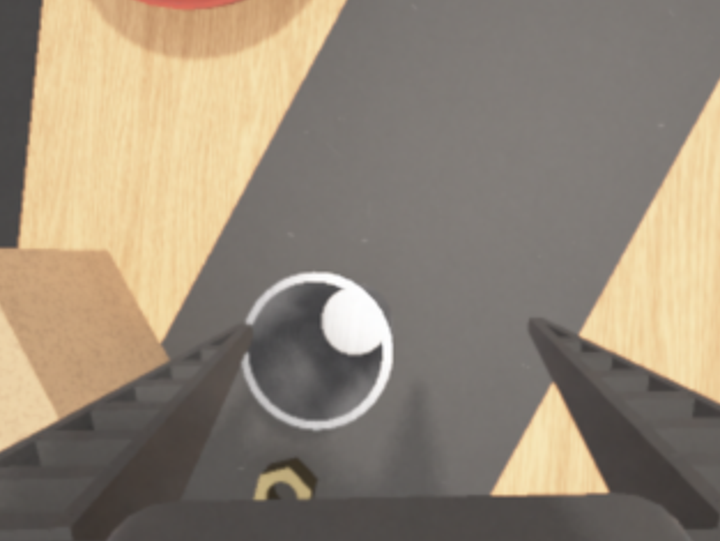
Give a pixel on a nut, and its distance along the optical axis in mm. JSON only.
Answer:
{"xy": [288, 473], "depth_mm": 302}

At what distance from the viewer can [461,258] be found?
297 mm

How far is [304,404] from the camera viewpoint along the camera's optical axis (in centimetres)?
23.0

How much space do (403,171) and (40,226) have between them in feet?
0.828

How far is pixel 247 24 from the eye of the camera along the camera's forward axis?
12.48 inches

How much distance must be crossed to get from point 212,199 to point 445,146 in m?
0.155

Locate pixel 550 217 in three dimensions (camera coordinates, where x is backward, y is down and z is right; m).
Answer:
(-0.287, -0.033, 0.117)

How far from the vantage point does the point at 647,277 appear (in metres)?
0.279

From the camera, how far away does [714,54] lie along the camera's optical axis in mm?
267

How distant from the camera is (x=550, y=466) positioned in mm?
293

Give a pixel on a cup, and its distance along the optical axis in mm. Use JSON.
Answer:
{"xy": [318, 351], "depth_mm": 288}

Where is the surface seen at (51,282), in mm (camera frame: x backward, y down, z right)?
(-276, 5, -165)

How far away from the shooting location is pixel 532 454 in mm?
295

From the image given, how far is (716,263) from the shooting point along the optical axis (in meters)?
0.272
